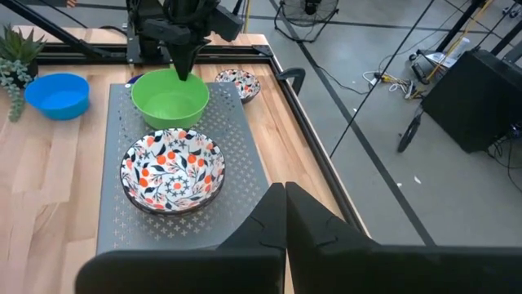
1. Could you work out the distance between the floral mini bowl at column 173, row 163 and the green bowl at column 169, row 99? Round it.
16 centimetres
2. Which lies at the greater depth: the dark blue bowl at column 57, row 93 or the green bowl at column 169, row 99?
the dark blue bowl
3. Tell me the width of the floral mini bowl at column 173, row 163 in the real world. Round it.
12 centimetres
4. Quick one: depth of the floral mini bowl at column 173, row 163? Round it.
36 centimetres
